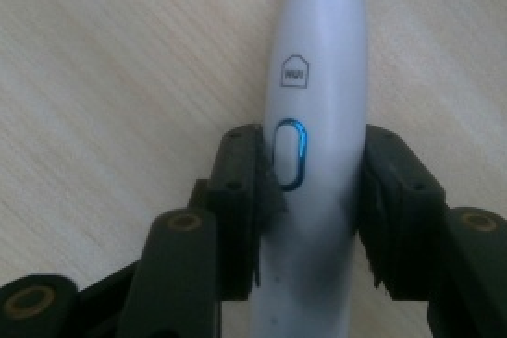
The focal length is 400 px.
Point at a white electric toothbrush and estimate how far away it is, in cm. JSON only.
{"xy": [315, 113], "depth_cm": 8.6}
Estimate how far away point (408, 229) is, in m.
0.074
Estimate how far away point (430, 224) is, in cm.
7.3
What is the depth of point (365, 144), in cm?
9.1
